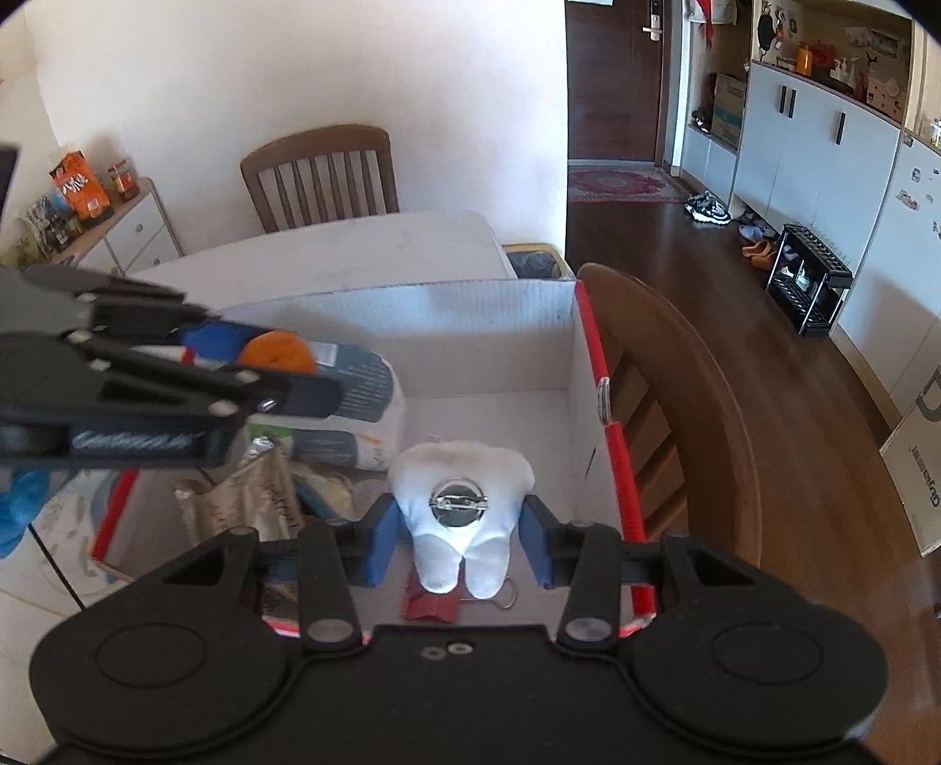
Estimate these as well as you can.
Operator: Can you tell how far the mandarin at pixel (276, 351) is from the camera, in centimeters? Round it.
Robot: The depth is 16 cm.
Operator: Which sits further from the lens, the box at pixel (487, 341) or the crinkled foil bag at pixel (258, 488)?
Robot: The more distant is the box.
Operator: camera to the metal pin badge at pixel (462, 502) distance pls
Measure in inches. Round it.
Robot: Approximately 5 in.
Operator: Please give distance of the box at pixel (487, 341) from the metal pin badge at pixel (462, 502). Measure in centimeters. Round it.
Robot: I'd say 19 cm.
